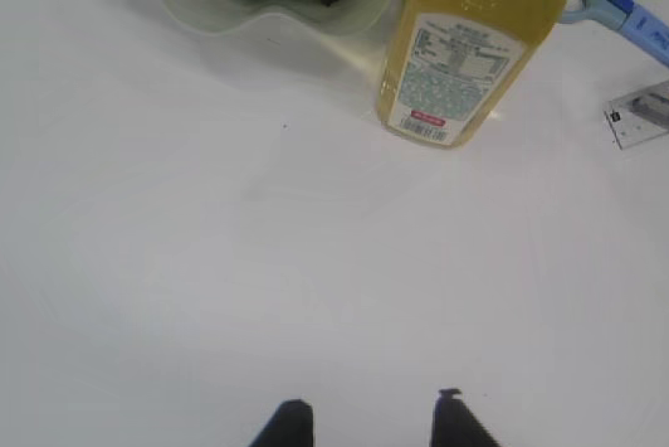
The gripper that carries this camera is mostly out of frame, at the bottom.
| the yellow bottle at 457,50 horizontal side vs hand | right |
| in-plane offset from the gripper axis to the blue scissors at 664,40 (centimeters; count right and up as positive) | 17.2, 7.3 |
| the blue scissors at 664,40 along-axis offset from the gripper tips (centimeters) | 28.9 |
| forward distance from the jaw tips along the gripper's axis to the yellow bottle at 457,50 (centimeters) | 16.2 |
